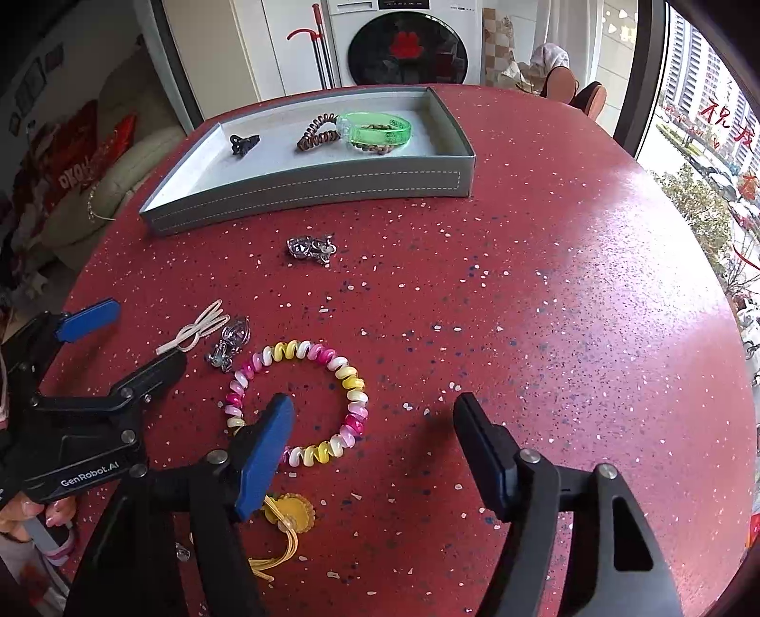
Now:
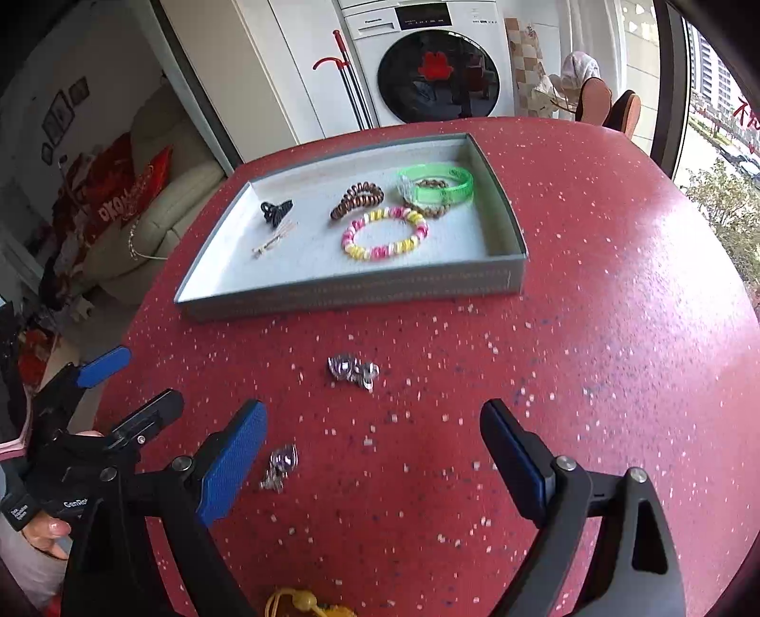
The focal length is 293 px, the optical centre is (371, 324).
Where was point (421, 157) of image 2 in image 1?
[382, 104]
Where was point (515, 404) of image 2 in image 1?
[469, 276]
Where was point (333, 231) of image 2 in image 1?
[297, 157]
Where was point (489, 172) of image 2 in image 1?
[444, 111]
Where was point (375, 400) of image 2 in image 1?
[331, 273]
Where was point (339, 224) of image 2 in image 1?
[302, 153]
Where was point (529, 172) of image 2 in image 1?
[483, 123]
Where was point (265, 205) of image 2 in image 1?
[233, 138]
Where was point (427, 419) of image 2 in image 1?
[383, 286]
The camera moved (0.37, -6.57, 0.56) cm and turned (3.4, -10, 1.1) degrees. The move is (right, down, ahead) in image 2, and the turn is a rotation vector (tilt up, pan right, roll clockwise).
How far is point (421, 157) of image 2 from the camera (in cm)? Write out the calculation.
In image 1: (382, 104)
Lens distortion: too large to triangulate
Estimated depth ≈ 30.1 cm
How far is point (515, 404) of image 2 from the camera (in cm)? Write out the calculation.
In image 1: (469, 276)
Lens distortion: too large to triangulate
Estimated depth ≈ 14.8 cm
